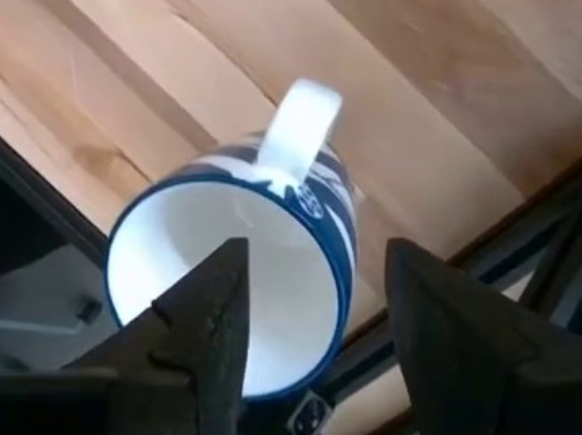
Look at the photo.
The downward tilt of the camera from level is 63 deg.
